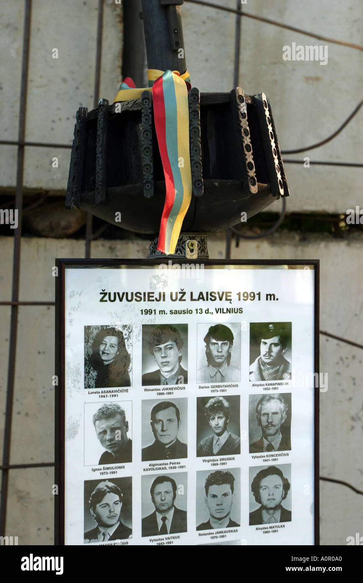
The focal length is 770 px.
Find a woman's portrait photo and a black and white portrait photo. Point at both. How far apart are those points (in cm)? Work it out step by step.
Woman's portrait photo: at (107, 356), depth ≈ 131.2 cm
Black and white portrait photo: at (218, 499), depth ≈ 135.8 cm
Offset in the image plane ≈ 31.7 cm
Depth offset = 135.8 - 131.2 = 4.6 cm
Straight-line distance = sqrt(offset in the image plane^2 + depth offset^2) = sqrt(31.7^2 + 4.6^2) = 32.0 cm
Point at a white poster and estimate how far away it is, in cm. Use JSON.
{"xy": [189, 403], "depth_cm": 134.3}
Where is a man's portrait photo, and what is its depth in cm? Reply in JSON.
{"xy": [270, 494], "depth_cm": 138.2}
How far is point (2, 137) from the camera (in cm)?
179.3
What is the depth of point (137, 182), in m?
1.267
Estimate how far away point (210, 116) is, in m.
1.283
